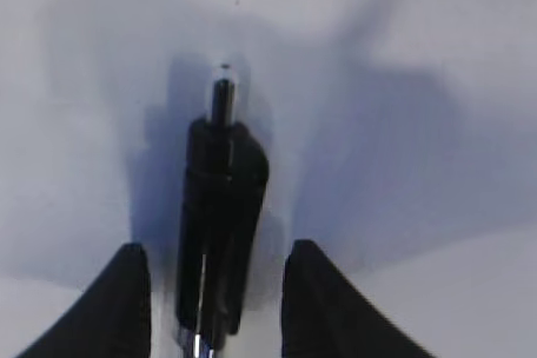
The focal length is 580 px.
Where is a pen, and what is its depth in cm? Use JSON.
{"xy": [227, 163], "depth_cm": 10.6}
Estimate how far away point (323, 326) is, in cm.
8.6
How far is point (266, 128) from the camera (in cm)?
11.3
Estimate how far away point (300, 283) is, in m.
0.10
